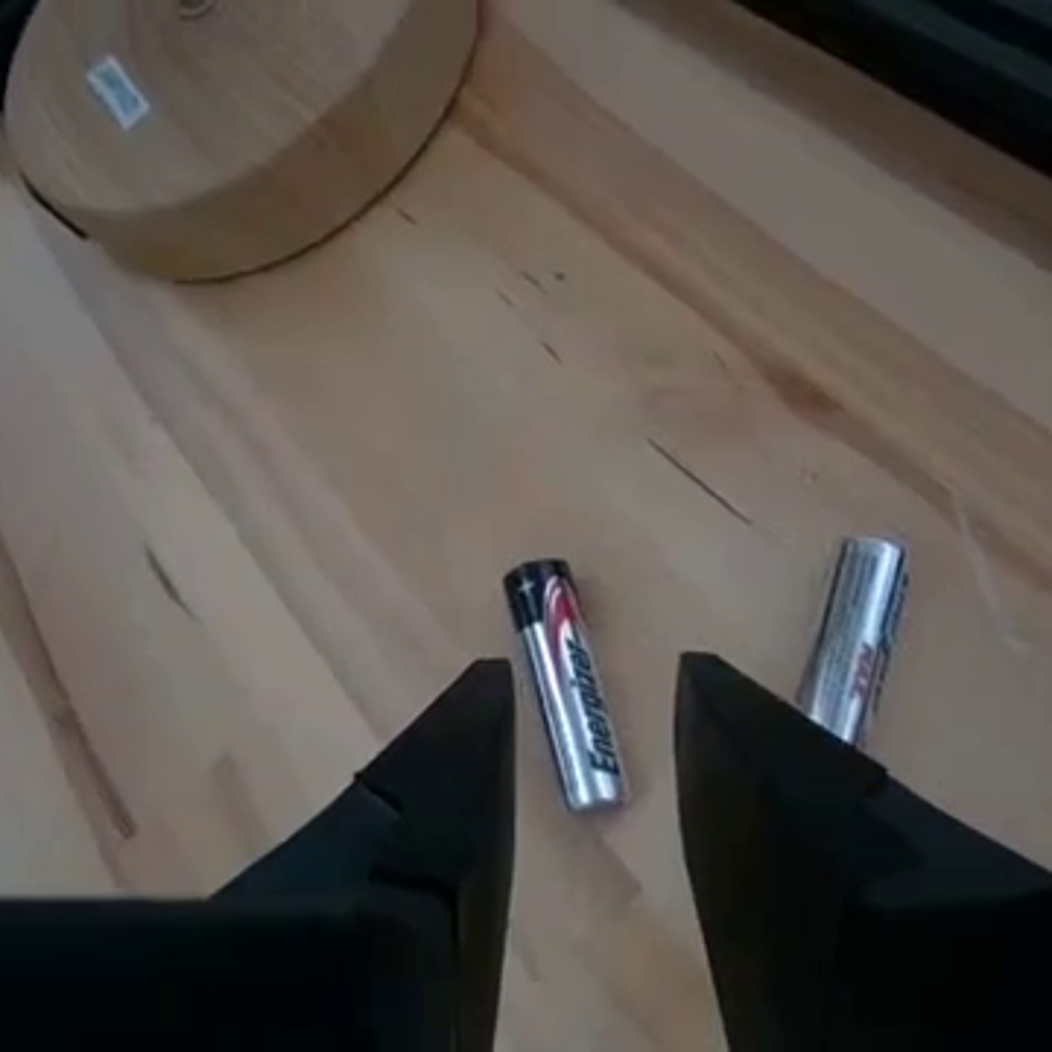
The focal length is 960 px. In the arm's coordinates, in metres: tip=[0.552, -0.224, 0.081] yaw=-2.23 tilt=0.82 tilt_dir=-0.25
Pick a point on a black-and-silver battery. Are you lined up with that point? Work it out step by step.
Black-and-silver battery: pixel (565, 688)
Where the gripper would land if lowered vertically: (707, 773)
Offset right in the picture ~ -0.023 m
Offset up in the picture ~ 0.015 m
Picture right, in the arm's axes = (cos(yaw), sin(yaw)) = (cos(-2.23), sin(-2.23)) = (-0.612, -0.790)
Picture up, in the arm's axes = (-sin(yaw), cos(yaw)) = (0.790, -0.612)
Move = offset right * picture right + offset up * picture up = -0.023 * (-0.612, -0.790) + 0.015 * (0.790, -0.612) = (0.026, 0.009) m
Goal = tip + move = (0.552, -0.224) + (0.026, 0.009) = (0.578, -0.215) m
Distance to move = sqrt(0.026**2 + 0.009**2) = 0.028 m
Lined up (within 0.02 m)? 0.028 >= 0.02, so no
